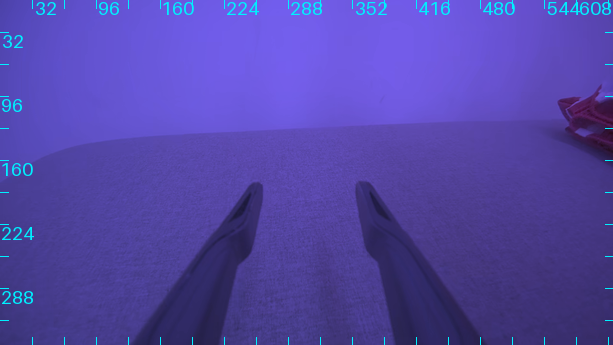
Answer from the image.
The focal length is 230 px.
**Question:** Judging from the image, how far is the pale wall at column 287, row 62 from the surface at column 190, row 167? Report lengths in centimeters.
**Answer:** It's about 32.2 centimetres.

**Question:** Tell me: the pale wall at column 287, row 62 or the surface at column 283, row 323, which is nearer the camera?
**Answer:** The closer one is the surface at column 283, row 323.

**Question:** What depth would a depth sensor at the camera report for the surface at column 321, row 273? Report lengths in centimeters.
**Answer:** Roughly 15.6 centimetres from the viewpoint.

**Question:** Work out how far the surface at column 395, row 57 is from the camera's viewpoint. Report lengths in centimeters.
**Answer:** Around 49.6 centimetres.

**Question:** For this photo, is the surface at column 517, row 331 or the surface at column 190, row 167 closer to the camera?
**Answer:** The surface at column 517, row 331 is closer to the camera.

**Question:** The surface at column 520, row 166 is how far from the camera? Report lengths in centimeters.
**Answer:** Close to 27.4 centimetres.

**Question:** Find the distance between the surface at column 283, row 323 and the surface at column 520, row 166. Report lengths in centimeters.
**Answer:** Roughly 32.9 centimetres.

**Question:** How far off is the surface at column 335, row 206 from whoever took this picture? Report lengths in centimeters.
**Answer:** Somewhere near 20.6 centimetres.

